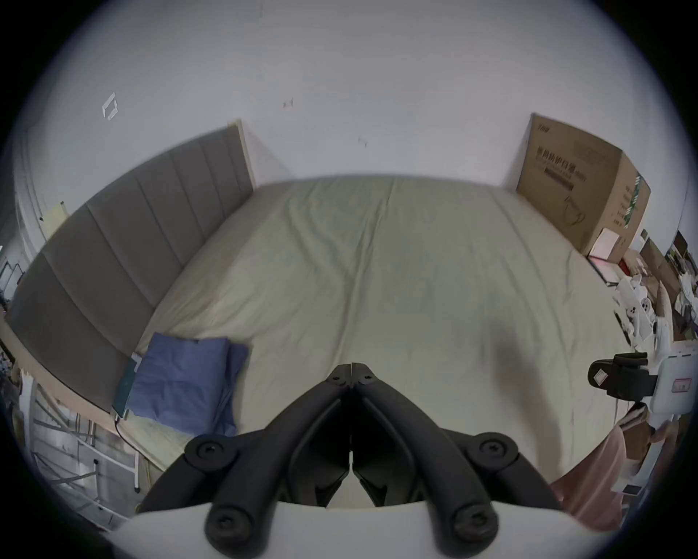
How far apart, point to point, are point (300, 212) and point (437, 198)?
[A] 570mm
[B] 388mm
[B]

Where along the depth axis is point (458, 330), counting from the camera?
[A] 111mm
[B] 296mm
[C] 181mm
[B]

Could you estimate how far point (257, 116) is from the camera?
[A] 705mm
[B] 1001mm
[A]

